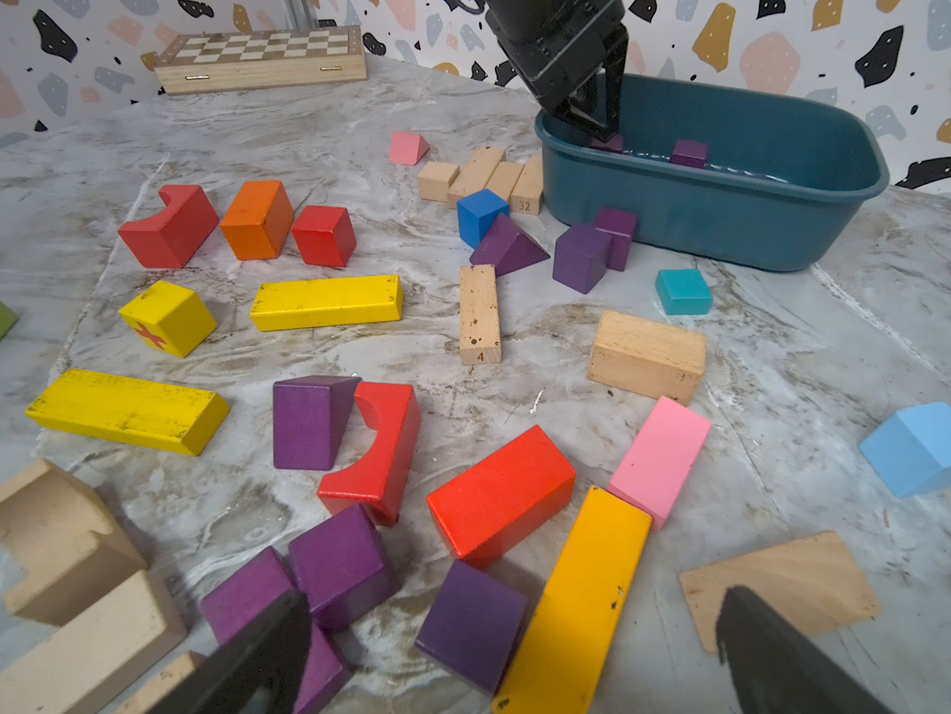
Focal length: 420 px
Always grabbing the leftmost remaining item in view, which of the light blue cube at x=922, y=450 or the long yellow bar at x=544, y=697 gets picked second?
The light blue cube
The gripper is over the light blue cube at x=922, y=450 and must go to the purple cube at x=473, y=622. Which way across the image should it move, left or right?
Left
